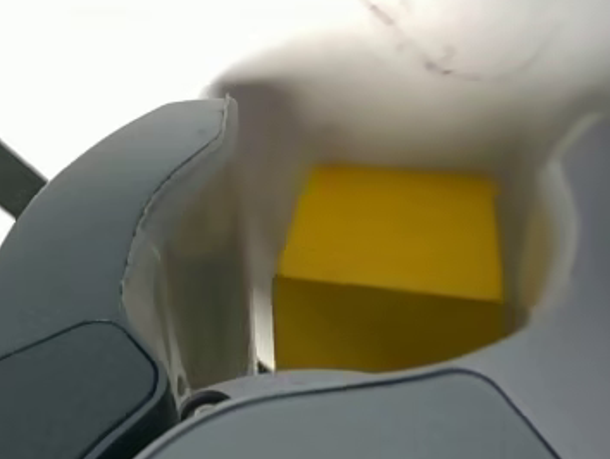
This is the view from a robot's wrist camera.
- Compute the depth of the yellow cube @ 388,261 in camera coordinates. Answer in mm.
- about 121mm
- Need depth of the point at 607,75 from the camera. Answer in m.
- about 0.130m
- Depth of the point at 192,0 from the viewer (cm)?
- about 13.3cm
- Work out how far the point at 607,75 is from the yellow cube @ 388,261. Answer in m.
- about 0.055m
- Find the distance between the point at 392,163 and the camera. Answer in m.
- about 0.149m
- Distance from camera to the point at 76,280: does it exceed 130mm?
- no
